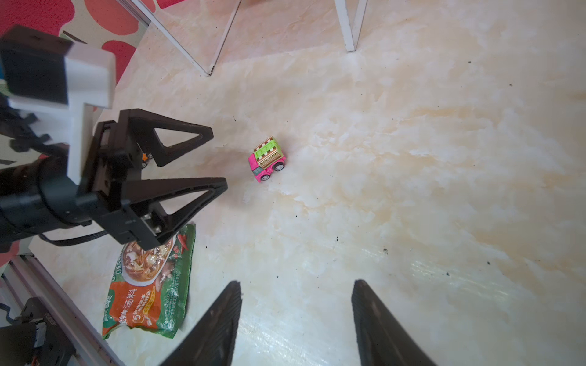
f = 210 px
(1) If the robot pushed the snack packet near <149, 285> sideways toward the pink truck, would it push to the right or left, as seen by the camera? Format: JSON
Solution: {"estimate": "right"}
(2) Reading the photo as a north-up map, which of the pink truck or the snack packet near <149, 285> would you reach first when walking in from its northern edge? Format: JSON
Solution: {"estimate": "the pink truck"}
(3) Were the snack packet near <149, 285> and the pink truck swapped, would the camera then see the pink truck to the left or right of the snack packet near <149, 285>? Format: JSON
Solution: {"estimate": "left"}
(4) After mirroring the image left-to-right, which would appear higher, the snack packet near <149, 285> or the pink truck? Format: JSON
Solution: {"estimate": "the pink truck"}
